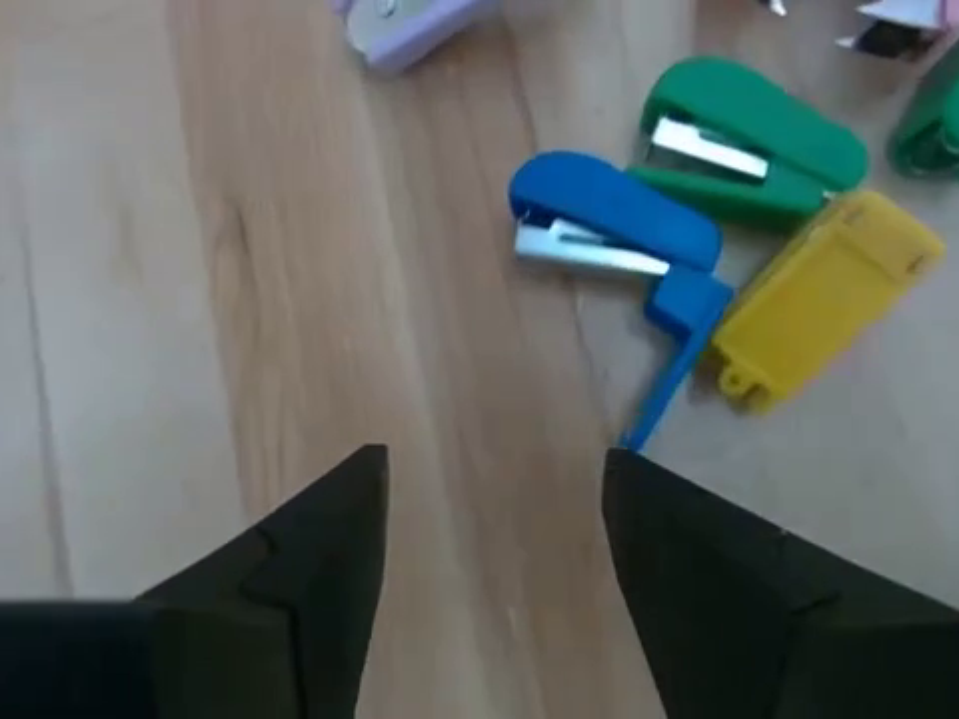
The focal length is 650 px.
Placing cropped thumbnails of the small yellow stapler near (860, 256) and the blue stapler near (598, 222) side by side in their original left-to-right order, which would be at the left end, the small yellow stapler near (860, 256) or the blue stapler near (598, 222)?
the blue stapler

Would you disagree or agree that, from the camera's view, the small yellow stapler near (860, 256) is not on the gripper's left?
agree

